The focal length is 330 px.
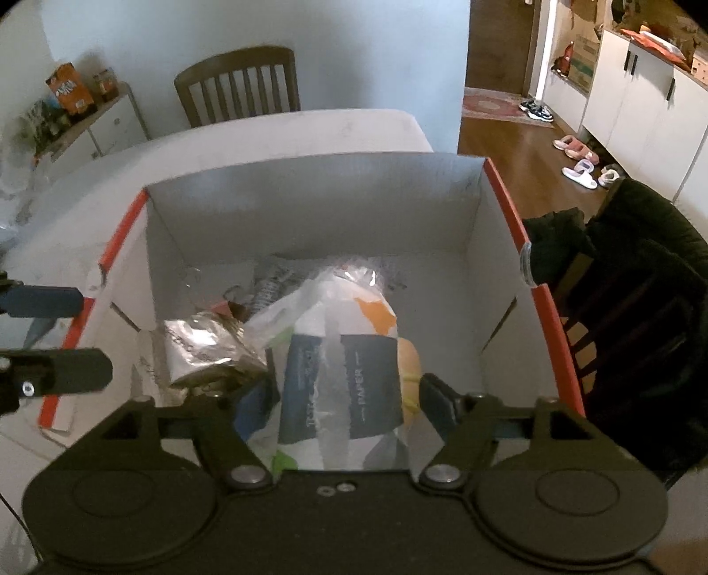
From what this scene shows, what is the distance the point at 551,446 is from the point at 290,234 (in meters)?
0.258

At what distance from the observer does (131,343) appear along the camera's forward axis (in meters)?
0.215

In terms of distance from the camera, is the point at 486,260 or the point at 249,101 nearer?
the point at 486,260

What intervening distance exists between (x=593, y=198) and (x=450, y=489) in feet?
6.870

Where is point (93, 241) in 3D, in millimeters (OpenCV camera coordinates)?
(-372, -89, 374)

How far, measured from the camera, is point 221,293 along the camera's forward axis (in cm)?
29.1

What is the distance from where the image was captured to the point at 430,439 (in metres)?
0.207

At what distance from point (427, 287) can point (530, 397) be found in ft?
0.479

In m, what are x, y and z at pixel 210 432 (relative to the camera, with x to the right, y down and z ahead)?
(-0.033, 0.032, 0.071)

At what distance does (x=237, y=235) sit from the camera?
28.0 centimetres

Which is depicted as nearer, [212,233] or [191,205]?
[191,205]

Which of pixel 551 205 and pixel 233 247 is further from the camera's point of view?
pixel 551 205

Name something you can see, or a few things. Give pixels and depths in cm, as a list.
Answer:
- cardboard box [310, 195]: 24.6 cm
- paper tissue pack [341, 367]: 11.5 cm

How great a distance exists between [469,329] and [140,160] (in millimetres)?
612

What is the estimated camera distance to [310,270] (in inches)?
11.64

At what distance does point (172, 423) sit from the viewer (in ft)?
0.239

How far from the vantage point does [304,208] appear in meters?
0.256

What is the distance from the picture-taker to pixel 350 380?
0.372ft
